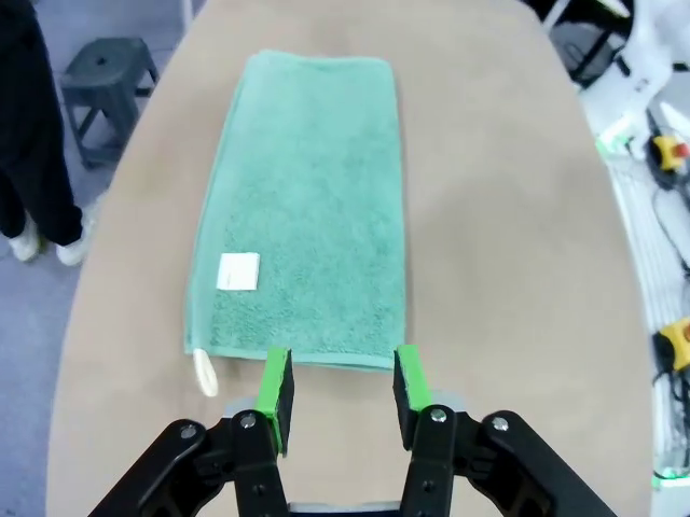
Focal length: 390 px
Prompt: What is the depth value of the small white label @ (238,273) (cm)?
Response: 30 centimetres.

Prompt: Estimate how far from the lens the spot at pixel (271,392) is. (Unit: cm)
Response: 12 centimetres.

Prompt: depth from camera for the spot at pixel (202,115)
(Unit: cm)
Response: 37 centimetres.

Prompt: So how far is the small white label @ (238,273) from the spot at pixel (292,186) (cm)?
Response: 10 centimetres.

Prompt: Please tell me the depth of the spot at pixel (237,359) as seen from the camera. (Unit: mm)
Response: 283 millimetres.

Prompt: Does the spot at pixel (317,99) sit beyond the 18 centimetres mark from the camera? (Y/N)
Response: Y.

